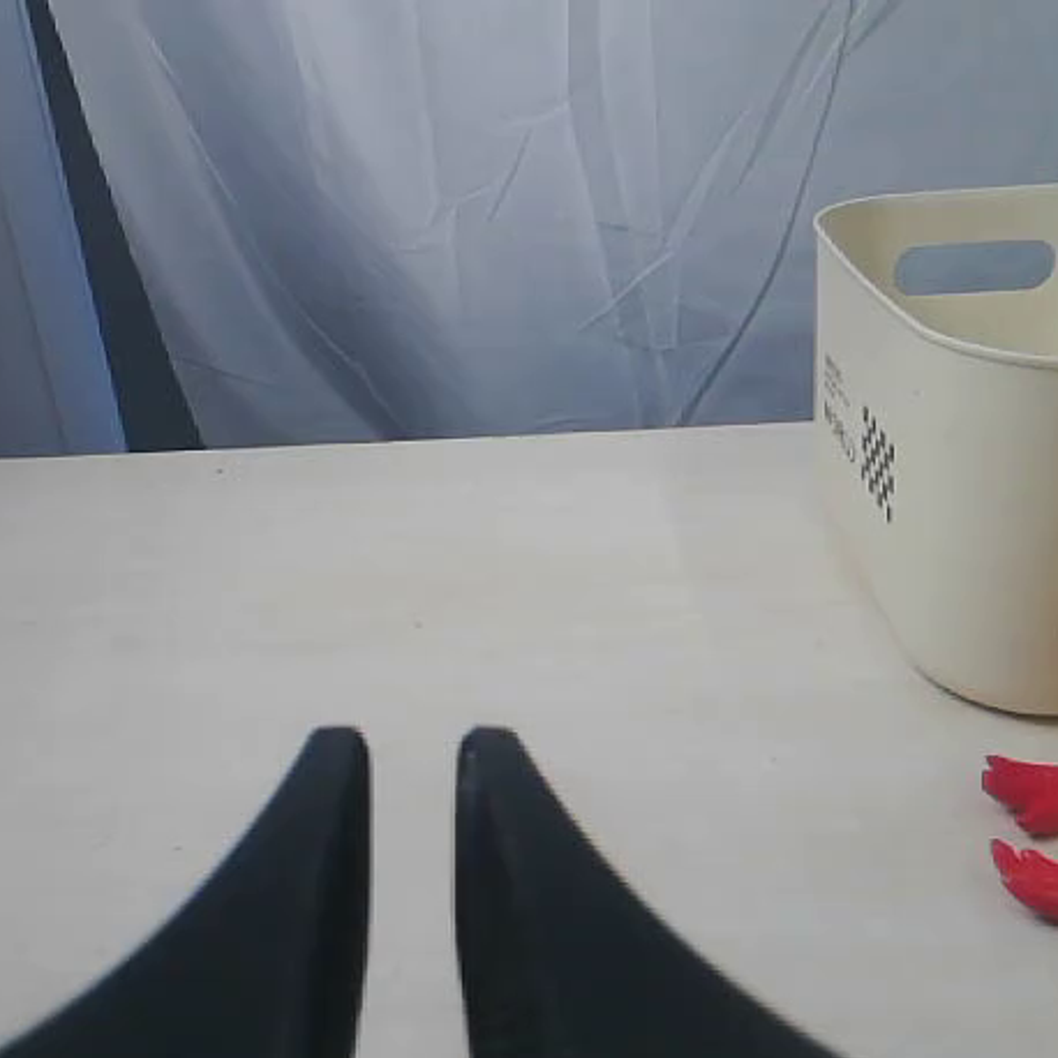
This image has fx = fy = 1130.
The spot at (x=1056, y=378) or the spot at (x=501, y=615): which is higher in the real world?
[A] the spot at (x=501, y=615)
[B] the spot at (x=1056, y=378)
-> [B]
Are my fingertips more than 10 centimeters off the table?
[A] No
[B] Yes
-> [B]
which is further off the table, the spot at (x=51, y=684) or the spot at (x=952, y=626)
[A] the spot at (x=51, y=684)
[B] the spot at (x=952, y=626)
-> [B]
